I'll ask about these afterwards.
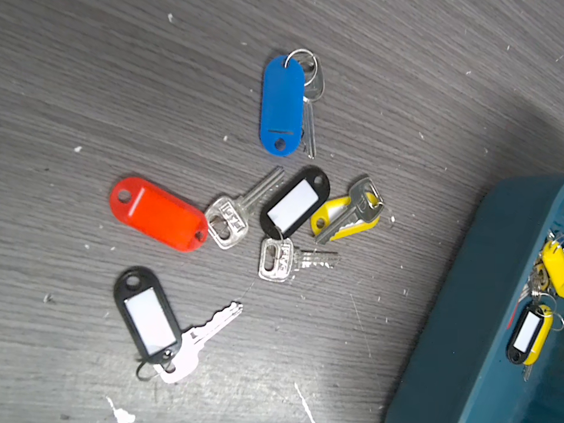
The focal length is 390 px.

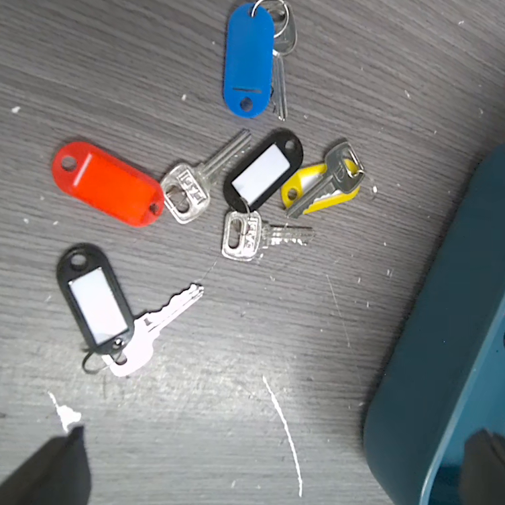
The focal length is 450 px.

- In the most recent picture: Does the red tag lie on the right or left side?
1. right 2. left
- 2
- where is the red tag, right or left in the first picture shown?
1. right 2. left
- 2
